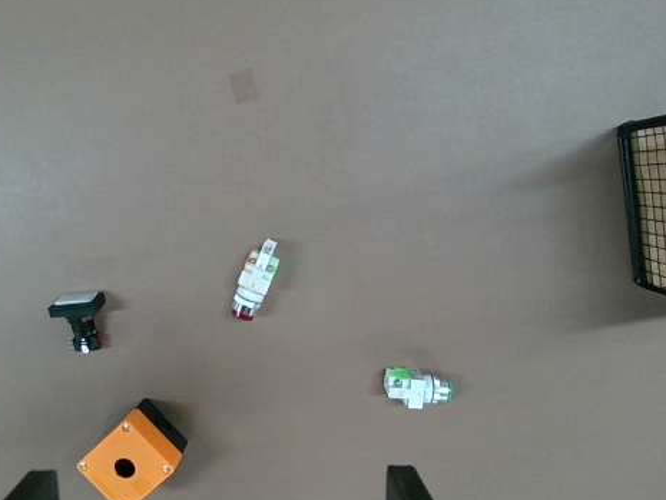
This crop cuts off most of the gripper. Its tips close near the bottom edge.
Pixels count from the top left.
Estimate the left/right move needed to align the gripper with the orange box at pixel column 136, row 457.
Left 115 millimeters
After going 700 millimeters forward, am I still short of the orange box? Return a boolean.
False
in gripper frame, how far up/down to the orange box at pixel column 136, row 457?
Down 159 millimeters
